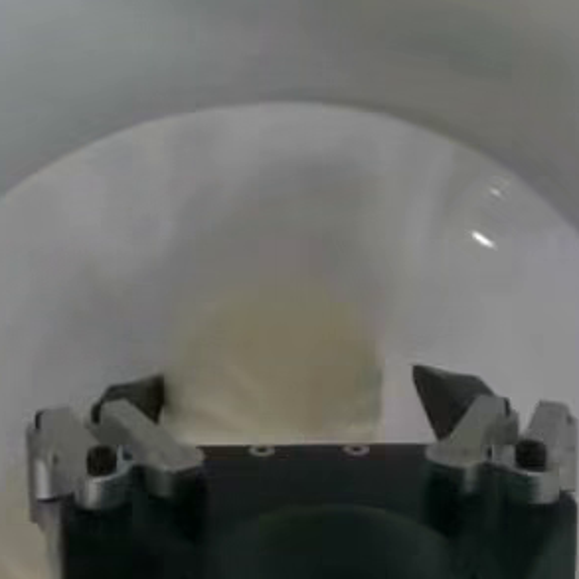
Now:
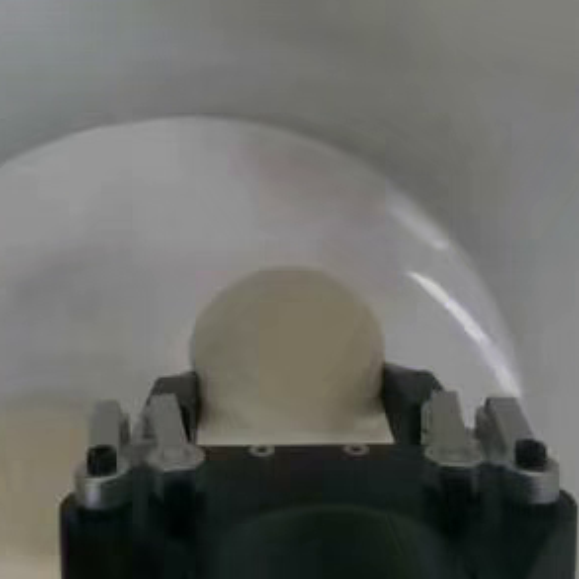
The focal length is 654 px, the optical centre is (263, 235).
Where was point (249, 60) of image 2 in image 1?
[343, 33]
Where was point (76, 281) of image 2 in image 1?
[143, 293]
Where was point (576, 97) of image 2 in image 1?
out of view
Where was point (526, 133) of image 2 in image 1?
out of view
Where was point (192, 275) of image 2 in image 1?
[277, 286]
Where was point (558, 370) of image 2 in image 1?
out of view
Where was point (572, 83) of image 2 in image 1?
out of view
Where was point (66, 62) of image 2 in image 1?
[131, 34]
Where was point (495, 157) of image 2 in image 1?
out of view
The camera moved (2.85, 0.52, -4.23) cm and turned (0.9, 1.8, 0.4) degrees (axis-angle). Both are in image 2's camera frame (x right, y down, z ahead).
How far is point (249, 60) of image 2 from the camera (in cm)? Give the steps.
Same point in image 1: (343, 33)
Lens distortion: small
Without the rotation = (343, 33) rotated by (-0.9, -1.8, -0.4) degrees = (321, 44)
Parallax in x = 321 - 249 = 72 px
Pixels from centre = 321 - 263 = 58 px
Depth = (focal length * move right - pixels from centre * move ahead) / parallax = (654 * 2.85 - 58 * (-4.23)) / 72 = (1863.9 - (-245.34)) / 72 = 2109.24 / 72 = 29.3 cm
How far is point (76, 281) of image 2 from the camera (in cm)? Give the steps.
Same point in image 1: (143, 293)
Lens distortion: small
Without the rotation = (143, 293) rotated by (-0.9, -1.8, -0.4) degrees = (122, 305)
Parallax in x = 122 - 76 = 46 px
Pixels from centre = 122 - 263 = -141 px
Depth = (focal length * move right - pixels from centre * move ahead) / parallax = (654 * 2.85 - (-141) * (-4.23)) / 46 = (1863.9 - 596.43) / 46 = 1267.47 / 46 = 27.6 cm
